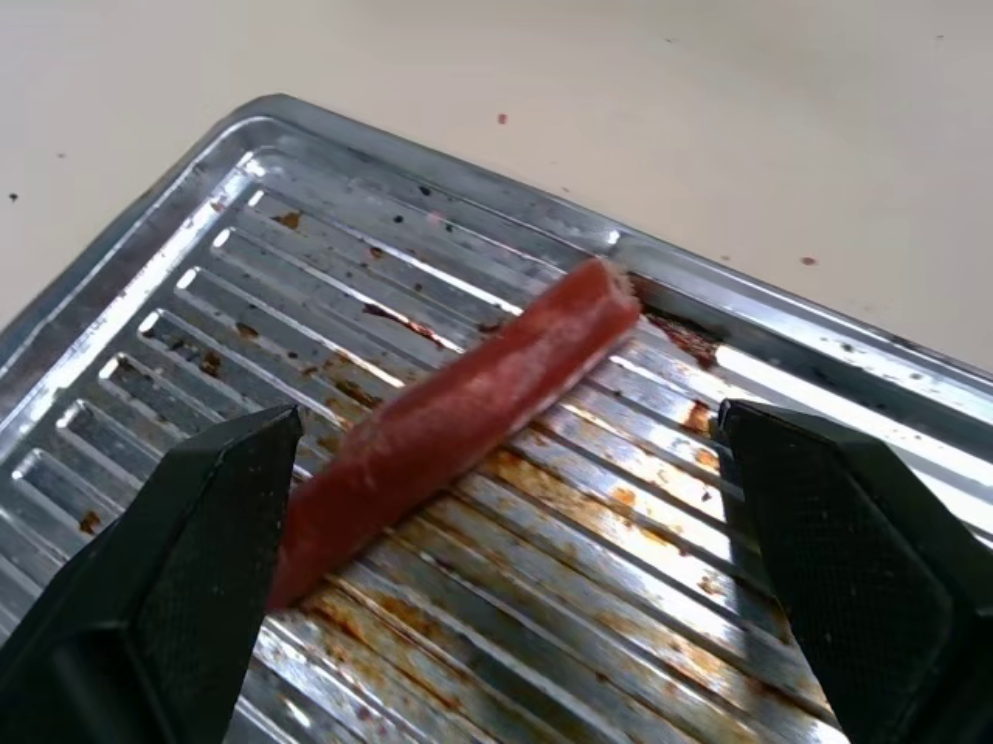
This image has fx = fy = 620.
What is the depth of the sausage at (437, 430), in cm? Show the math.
Real size ≈ 1.8 cm
Opposite edges: (406, 390), (468, 470)
Apparent size = √((468 − 406)² + (470 − 390)²) = 101 px
Depth = focal length × real size / apparent size = 620 × 1.8 / 101 = 11.0 cm
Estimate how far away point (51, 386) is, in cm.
13.5
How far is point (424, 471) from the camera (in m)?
0.104
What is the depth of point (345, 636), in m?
0.105
